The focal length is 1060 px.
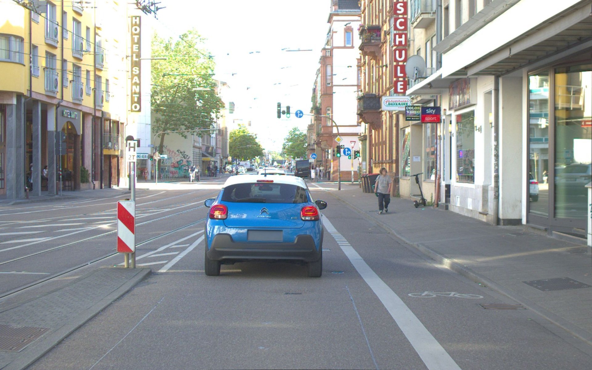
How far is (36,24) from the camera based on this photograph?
51281 millimetres

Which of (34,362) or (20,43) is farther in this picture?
(20,43)

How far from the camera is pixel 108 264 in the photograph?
56.6ft

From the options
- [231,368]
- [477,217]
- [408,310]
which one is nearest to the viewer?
[231,368]

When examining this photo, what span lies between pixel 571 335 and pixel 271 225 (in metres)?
5.34

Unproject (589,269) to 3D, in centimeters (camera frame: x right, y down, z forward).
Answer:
(417, 124, 1487)

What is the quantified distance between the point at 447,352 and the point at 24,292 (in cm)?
663

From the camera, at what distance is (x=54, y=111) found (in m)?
66.1

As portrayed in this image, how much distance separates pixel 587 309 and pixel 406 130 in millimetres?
39088

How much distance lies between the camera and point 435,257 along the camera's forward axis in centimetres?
1971

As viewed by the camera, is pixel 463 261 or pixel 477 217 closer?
pixel 463 261

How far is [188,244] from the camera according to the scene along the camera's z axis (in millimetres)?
21579

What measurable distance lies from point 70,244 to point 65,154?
3827cm

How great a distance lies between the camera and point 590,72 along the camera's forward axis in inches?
905

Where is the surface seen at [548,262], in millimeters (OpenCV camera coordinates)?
(3948, 1249, 16364)

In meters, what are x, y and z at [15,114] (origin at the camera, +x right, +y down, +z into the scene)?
(-15.40, -3.68, 58.43)

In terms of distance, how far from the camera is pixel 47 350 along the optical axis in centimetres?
872

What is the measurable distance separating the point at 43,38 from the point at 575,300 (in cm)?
4436

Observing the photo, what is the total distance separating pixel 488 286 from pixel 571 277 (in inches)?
44.2

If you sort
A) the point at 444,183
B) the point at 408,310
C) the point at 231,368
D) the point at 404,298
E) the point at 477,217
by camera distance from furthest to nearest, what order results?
the point at 444,183, the point at 477,217, the point at 404,298, the point at 408,310, the point at 231,368

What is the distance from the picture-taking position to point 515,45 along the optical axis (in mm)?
19007

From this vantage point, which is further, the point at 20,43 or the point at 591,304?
the point at 20,43

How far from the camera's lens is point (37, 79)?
51.4 meters
